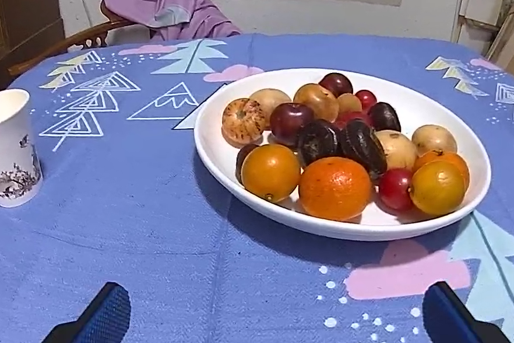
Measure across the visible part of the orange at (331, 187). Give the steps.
Real size ≈ 4.9 cm
Endpoints: (300, 182), (373, 195)
Size in the image = √((373 - 300)² + (195 - 182)²) = 74 px
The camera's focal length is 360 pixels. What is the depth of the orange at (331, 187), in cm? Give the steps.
Distance = focal length · real size / size in the image = 360 · 4.9 / 74 = 23.8 cm
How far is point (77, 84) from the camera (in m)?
0.428
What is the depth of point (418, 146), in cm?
30.1
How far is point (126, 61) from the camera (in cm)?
48.9
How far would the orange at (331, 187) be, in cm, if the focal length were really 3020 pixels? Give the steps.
Distance = focal length · real size / size in the image = 3020 · 4.9 / 74 = 200.0 cm
